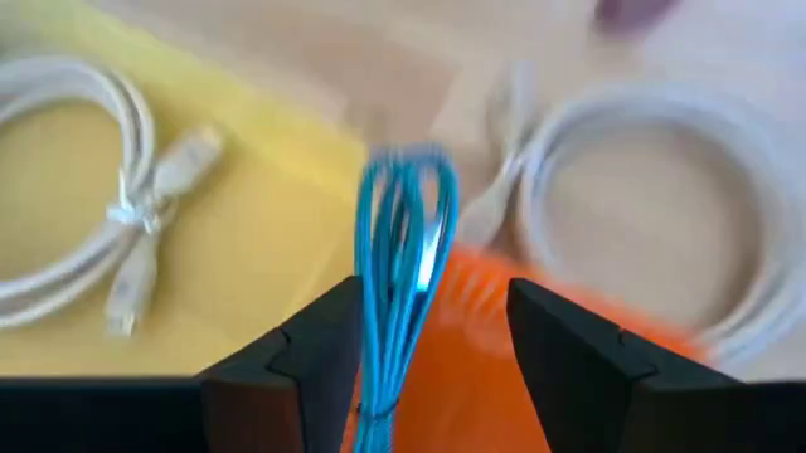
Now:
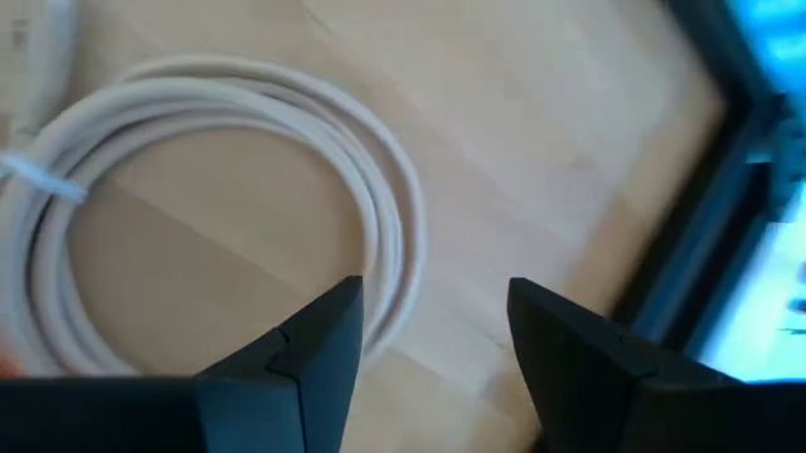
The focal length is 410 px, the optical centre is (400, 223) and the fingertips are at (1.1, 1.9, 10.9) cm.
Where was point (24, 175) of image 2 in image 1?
[528, 169]
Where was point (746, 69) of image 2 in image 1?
out of view
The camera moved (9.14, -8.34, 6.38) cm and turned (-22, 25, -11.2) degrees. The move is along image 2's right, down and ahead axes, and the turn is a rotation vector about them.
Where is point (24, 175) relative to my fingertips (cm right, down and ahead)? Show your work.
Match in image 1: (528, 169)
Lens distortion: small
Corrected for the turn = (528, 169) rotated by (22, -25, 11.2) degrees = (373, 8)
Parallax in x = 373 − 24 = 349 px
Pixels from centre = 373 − 400 = -27 px
Depth = (focal length × move right − pixels from centre × move ahead) ÷ parallax = (410 × 9.14 − (-27) × 6.38) ÷ 349 = (3747.4 − (-172.26)) ÷ 349 = 3919.66 ÷ 349 = 11.2 cm
Right of the camera = (x − centre x) × depth ÷ focal length = (24 − 400) × 11.2 ÷ 410 = -10.3 cm
Down from the camera = (y − centre y) × depth ÷ focal length = (175 − 223) × 11.2 ÷ 410 = -1.3 cm
From the fingertips = (right, down, depth) − fingertips = (-10.3, -1.3, 11.2) − (1.1, 1.9, 10.9) = (-11.4, -3.2, 0.3) cm
Would closing now pinch that exact spot? no
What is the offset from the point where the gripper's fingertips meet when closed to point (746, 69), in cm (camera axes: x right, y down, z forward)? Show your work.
Match in image 1: out of view, so can't triangulate
Estimated depth ≈ 24.8 cm
Right of the camera ≈ 21.2 cm
Down from the camera ≈ -9.4 cm
From the fingertips = (right, down, depth) − fingertips = (21.2, -9.4, 24.8) − (1.1, 1.9, 10.9) = (20.1, -11.3, 13.9) cm
Would closing now pinch that exact spot? no
